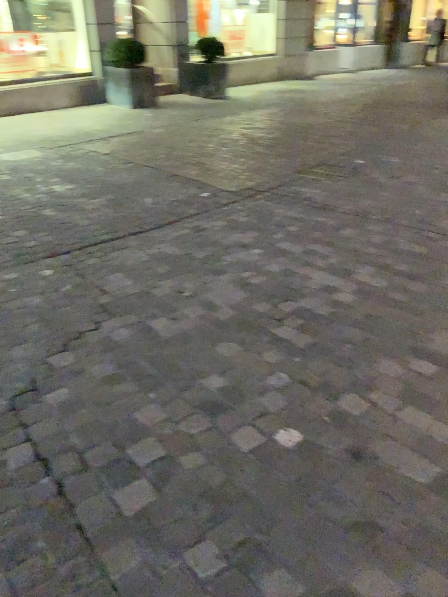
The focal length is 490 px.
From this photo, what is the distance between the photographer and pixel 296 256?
10.1 ft

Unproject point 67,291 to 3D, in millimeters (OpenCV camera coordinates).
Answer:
(-854, -3, 2721)

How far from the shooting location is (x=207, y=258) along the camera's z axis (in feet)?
10.1

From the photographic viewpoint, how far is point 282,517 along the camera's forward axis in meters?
1.42

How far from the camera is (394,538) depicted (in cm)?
136

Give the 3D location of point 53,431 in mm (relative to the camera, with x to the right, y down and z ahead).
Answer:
(-602, 496, 1759)

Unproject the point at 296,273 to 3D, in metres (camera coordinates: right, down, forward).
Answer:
(0.43, -0.11, 2.88)

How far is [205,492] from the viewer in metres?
1.50

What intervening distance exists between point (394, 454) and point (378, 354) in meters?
0.58

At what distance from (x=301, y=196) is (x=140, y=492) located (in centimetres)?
321

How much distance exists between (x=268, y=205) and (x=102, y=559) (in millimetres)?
3130

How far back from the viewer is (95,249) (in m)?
3.24

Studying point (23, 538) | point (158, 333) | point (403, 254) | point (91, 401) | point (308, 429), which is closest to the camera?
point (23, 538)

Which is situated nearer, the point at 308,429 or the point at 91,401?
the point at 308,429

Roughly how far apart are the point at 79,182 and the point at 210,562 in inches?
153

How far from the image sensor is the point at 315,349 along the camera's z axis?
2.17m

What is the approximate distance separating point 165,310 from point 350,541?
146 centimetres

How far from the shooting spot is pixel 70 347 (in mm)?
2227

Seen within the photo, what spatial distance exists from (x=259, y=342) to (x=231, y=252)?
3.49 ft

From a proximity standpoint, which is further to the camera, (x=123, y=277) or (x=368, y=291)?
(x=123, y=277)

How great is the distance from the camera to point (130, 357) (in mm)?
2158

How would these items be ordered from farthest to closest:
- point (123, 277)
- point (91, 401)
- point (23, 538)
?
point (123, 277), point (91, 401), point (23, 538)

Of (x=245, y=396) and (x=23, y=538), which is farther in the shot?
(x=245, y=396)
